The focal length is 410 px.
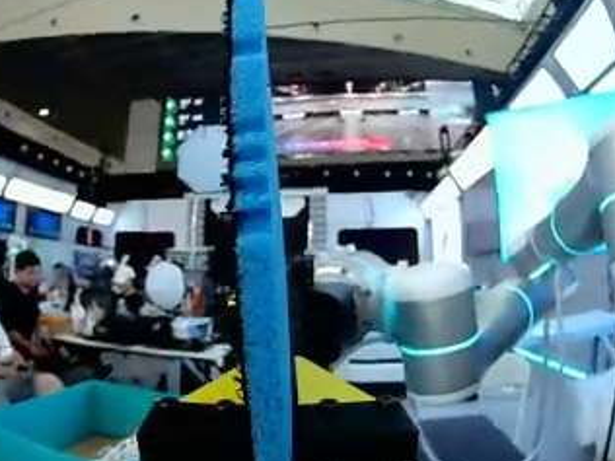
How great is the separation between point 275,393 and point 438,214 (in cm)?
726.5

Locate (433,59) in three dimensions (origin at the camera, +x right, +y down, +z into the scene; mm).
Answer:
(2065, -2715, 6016)

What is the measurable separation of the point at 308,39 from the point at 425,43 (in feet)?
5.803

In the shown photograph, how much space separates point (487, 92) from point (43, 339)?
22.989 feet

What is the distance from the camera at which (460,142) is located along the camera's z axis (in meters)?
6.654

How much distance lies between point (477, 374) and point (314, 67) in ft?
21.744

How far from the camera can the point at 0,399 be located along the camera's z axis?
1220mm

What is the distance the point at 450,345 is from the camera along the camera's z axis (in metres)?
0.454

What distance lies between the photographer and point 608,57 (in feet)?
8.273

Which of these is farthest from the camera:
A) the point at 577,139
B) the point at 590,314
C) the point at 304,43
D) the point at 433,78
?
the point at 433,78

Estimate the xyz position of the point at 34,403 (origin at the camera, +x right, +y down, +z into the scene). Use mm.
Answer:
(-493, 331, 587)

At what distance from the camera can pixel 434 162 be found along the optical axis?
23.009ft

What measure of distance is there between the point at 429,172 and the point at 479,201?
1.386 meters

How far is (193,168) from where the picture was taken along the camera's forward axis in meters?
5.246

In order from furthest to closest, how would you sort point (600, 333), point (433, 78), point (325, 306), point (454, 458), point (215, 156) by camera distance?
point (433, 78), point (215, 156), point (600, 333), point (454, 458), point (325, 306)

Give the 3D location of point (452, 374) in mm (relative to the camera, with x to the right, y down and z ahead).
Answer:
(176, 175, 456)

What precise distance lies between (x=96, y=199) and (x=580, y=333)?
762.0 centimetres

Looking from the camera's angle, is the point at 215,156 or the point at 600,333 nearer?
the point at 600,333

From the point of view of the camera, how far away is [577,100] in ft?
4.557

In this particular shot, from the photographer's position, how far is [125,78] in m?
6.440

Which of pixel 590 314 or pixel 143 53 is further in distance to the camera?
pixel 143 53

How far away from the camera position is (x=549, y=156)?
1465 millimetres

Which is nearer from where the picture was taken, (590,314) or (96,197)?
(590,314)
